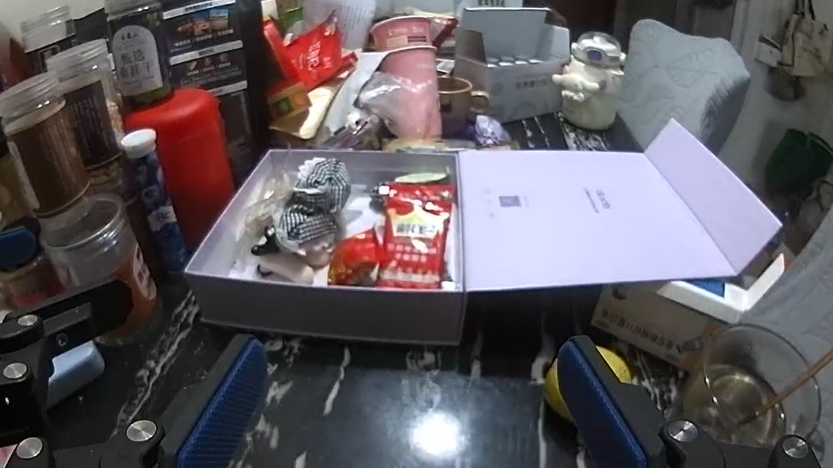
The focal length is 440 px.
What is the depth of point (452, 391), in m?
0.298
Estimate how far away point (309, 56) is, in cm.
60.3
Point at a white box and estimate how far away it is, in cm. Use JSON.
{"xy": [667, 318], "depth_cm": 29.2}
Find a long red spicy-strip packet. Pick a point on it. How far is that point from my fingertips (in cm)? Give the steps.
Where the fingertips would meet: pixel (415, 339), depth ≈ 12.9 cm
Long red spicy-strip packet: pixel (419, 210), depth ≈ 38.0 cm
Ahead = object depth − fingertip depth = 38.0 − 12.9 = 25.1 cm
Right of the fingertips ≈ 0.5 cm
Down from the fingertips ≈ -4.4 cm
Total distance = √(ahead² + right² + down²) = √(25.1² + 0.5² + (-4.4)²) = 25.5 cm
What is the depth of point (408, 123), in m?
0.535
